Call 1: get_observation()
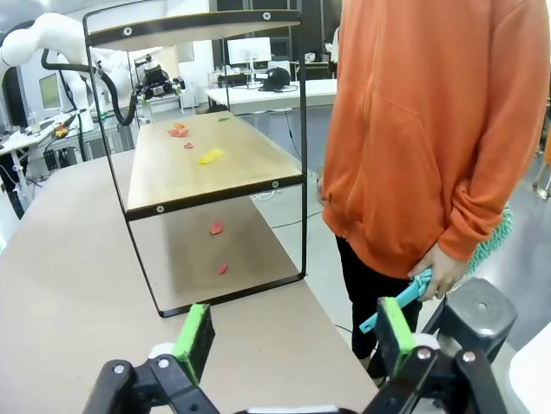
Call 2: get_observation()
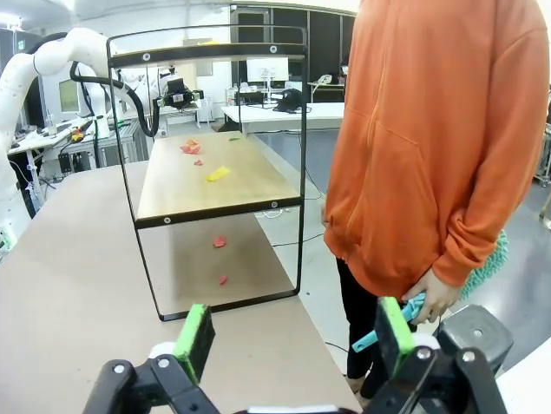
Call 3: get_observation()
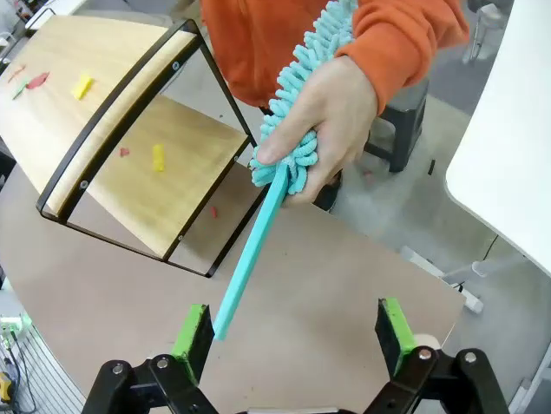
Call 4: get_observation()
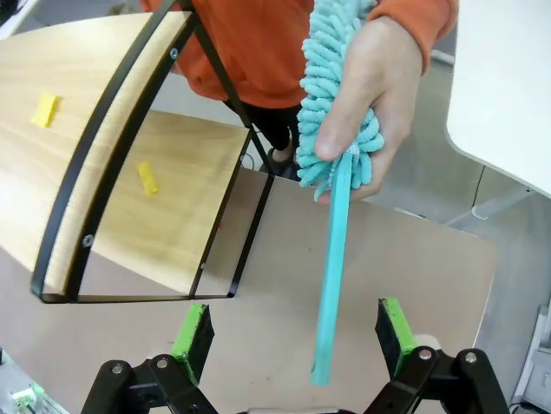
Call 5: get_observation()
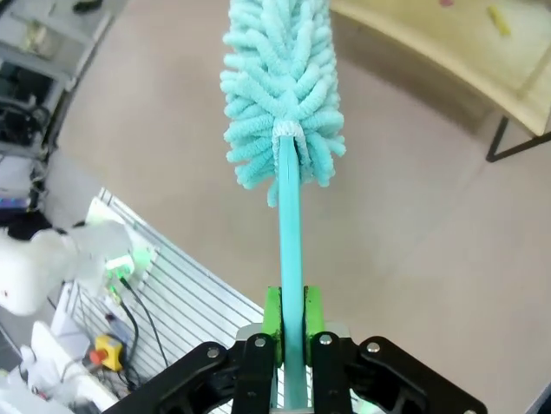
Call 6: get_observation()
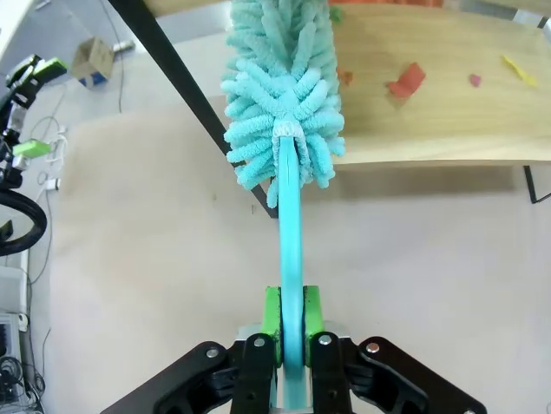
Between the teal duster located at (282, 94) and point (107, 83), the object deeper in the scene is point (107, 83).
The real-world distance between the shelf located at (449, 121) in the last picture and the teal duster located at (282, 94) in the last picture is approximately 19.4 cm.
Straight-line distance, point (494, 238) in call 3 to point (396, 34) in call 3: 140.7 cm.
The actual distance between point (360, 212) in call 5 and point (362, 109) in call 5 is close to 15.7 cm.
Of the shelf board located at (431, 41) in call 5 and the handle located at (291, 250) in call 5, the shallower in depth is the handle.
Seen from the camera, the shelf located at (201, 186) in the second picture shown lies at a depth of 41.5 cm.
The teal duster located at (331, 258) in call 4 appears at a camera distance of 18.9 cm.
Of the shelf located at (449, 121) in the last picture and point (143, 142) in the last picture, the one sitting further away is point (143, 142) in the last picture.
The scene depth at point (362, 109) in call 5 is 45.3 cm.
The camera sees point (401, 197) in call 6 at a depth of 39.3 cm.
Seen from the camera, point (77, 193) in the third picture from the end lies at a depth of 15.3 cm.
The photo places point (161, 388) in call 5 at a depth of 8.3 cm.
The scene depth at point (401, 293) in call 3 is 45.9 cm.
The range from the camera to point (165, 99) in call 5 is 53.5 cm.
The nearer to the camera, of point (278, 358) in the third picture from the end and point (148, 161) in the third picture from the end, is point (148, 161) in the third picture from the end.
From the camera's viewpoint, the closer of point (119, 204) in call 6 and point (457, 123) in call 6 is point (457, 123) in call 6.
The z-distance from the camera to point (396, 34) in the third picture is 23.2 cm.
